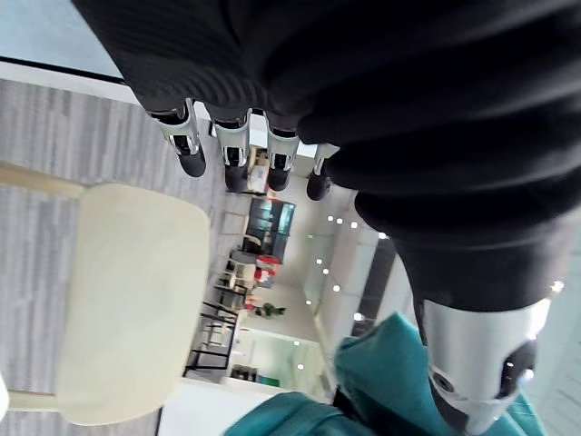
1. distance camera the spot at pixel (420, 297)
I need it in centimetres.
8.9 centimetres
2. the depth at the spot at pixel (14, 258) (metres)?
0.818 metres
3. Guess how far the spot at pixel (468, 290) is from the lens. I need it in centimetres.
7.4 centimetres
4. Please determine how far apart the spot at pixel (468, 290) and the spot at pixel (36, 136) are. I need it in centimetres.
117.3 centimetres
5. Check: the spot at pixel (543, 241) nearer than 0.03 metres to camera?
No
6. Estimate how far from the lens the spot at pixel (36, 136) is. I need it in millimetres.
830 millimetres
